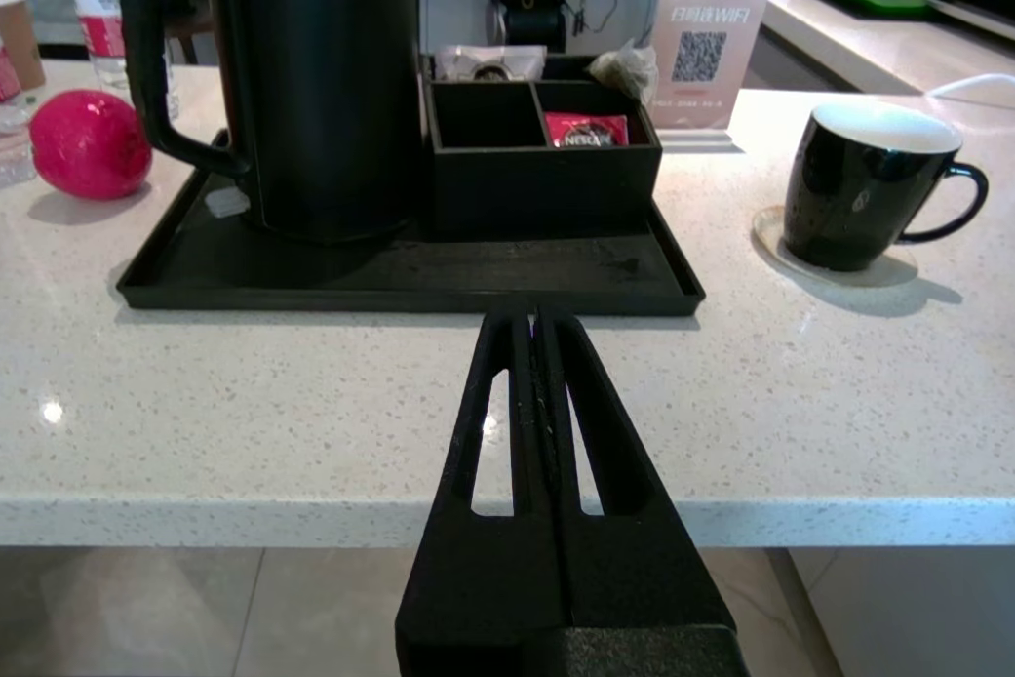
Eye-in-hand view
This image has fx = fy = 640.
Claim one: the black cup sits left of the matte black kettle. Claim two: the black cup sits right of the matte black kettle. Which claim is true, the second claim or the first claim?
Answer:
the second claim
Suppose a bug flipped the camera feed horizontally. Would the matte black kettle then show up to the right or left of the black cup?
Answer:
right
